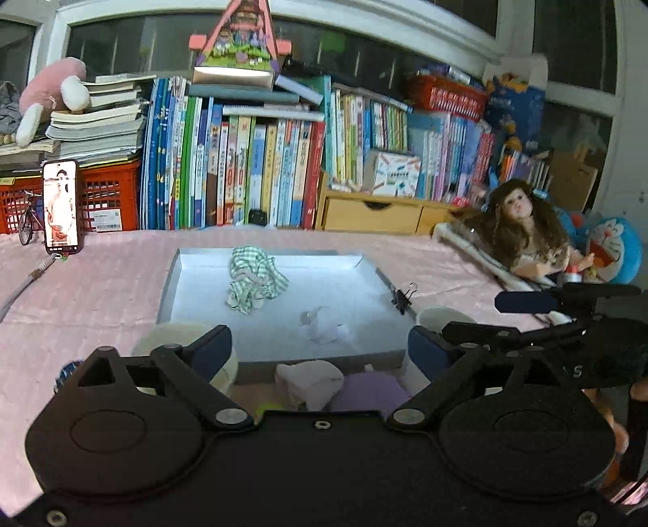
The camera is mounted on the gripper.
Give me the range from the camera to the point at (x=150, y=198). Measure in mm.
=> 494
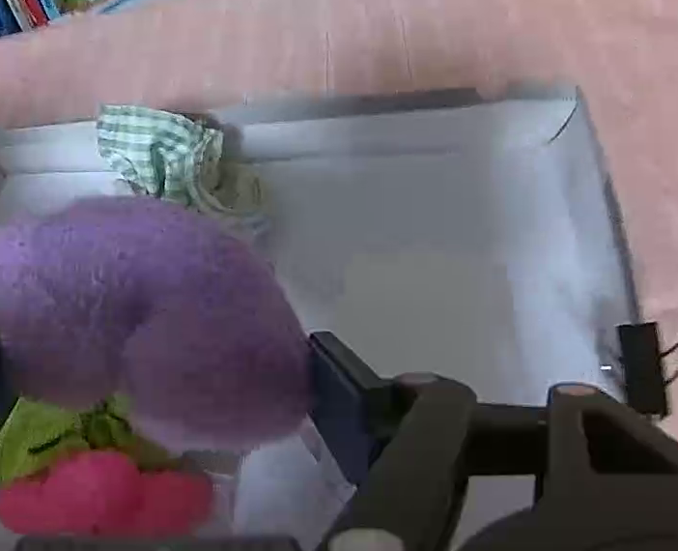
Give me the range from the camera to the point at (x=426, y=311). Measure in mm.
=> 272
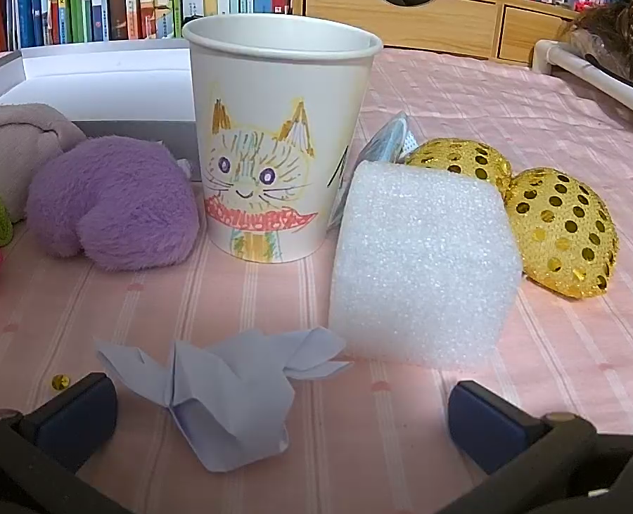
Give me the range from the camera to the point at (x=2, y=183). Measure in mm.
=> 203
